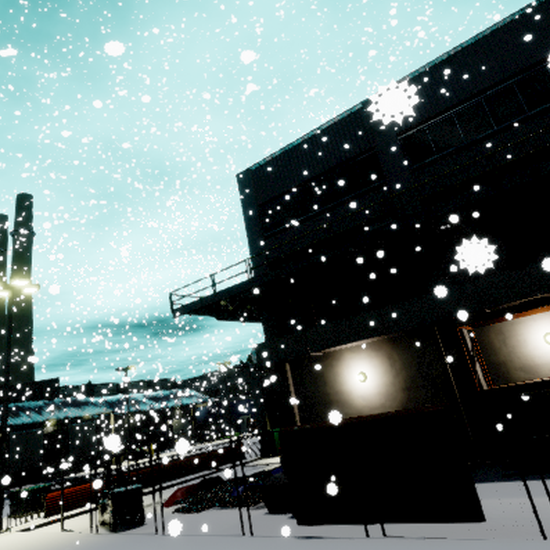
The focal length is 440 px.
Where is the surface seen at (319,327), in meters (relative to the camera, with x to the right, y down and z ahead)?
(1.79, 2.03, 19.06)

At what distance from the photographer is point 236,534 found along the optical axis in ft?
40.4

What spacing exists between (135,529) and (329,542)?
816 centimetres

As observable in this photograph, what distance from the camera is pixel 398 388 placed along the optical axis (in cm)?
1827

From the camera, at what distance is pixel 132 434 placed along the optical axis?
68451mm

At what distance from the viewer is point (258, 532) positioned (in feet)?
39.6

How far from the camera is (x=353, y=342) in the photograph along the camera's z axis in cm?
1811

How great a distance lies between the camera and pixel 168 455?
5033 centimetres

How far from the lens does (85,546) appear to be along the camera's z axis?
1313cm

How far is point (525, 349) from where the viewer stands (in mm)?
15846

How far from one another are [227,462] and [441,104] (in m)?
23.4

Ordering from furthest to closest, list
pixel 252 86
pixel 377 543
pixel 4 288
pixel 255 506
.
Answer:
pixel 4 288 > pixel 255 506 > pixel 377 543 > pixel 252 86

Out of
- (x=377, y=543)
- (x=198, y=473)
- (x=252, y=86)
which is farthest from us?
(x=198, y=473)

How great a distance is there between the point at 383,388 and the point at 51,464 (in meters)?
34.5

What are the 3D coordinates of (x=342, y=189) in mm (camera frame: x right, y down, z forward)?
(3154, -4181, 20729)

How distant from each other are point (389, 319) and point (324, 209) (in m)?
6.36

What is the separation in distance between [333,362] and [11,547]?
13.0 metres

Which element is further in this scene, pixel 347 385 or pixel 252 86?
pixel 347 385

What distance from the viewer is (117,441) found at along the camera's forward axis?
14.5ft

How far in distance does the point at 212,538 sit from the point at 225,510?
423 centimetres

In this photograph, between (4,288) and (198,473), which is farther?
(198,473)

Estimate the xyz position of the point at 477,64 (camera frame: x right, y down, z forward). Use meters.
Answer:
(8.14, -8.60, 17.44)

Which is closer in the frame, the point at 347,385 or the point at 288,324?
the point at 347,385
